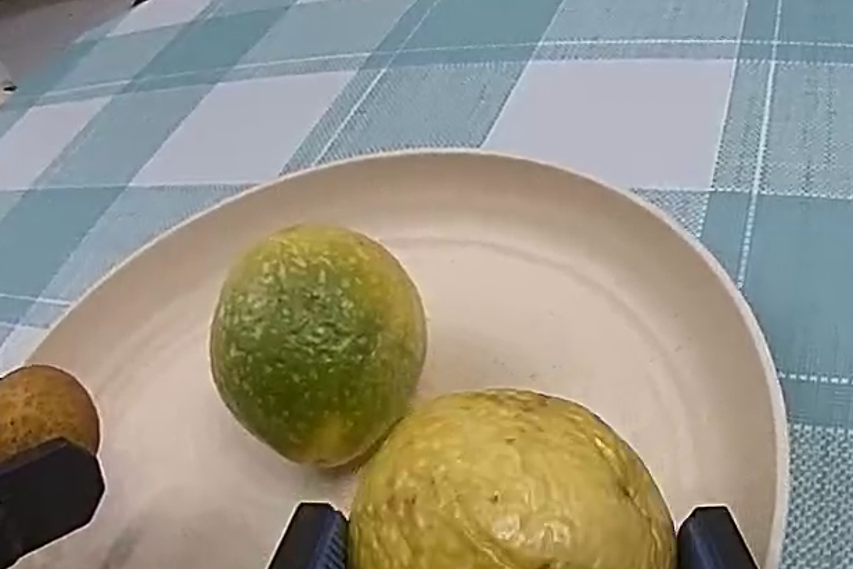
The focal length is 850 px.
[request] How far are the small round brown fruit at x=29, y=406 and the green-and-yellow mottled citrus at x=321, y=319 from each other?
(A) 9.8 centimeters
(B) 4.3 centimeters
(C) 6.5 centimeters
[reply] C
[request] Does the green-and-yellow mottled citrus at x=321, y=319 fit in 3 centimeters of space side to side?
(A) Yes
(B) No
[reply] B
